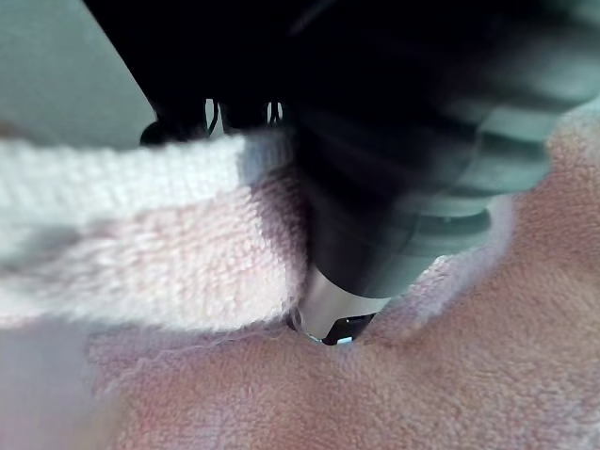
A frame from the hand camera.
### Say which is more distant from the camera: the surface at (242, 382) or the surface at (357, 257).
The surface at (242, 382).

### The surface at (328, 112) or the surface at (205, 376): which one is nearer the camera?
The surface at (328, 112).

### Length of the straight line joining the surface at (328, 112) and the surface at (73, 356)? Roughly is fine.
~13 cm.

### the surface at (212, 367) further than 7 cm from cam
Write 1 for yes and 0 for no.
1

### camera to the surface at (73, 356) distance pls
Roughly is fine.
~11 cm.

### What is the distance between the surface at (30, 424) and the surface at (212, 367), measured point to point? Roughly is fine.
~7 cm.

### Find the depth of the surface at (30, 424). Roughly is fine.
~10 cm.

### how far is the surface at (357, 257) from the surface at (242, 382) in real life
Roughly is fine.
~6 cm.

